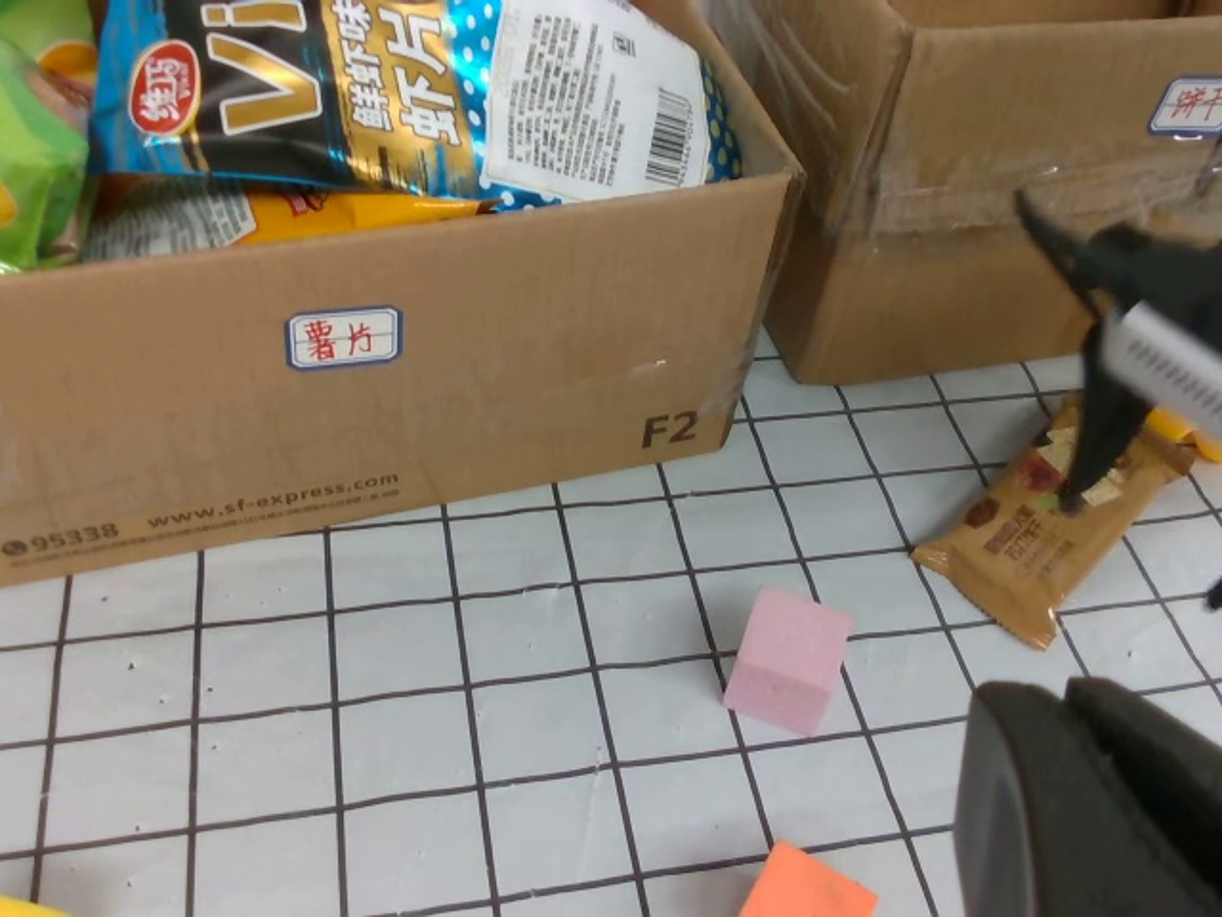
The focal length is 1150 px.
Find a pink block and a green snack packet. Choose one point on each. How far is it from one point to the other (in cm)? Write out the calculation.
Pink block: pixel (787, 669), depth ≈ 39.9 cm
Green snack packet: pixel (44, 109), depth ≈ 32.0 cm
Gap in the image plane ≈ 27.5 cm
Depth gap = 39.9 - 32.0 = 7.9 cm
Distance = √(gap in the image plane² + depth gap²) = √(27.5² + 7.9²) = 28.6 cm
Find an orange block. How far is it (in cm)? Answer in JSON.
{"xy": [795, 887], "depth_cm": 34.7}
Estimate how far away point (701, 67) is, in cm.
43.2
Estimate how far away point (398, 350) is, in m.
0.397
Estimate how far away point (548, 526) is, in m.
0.474
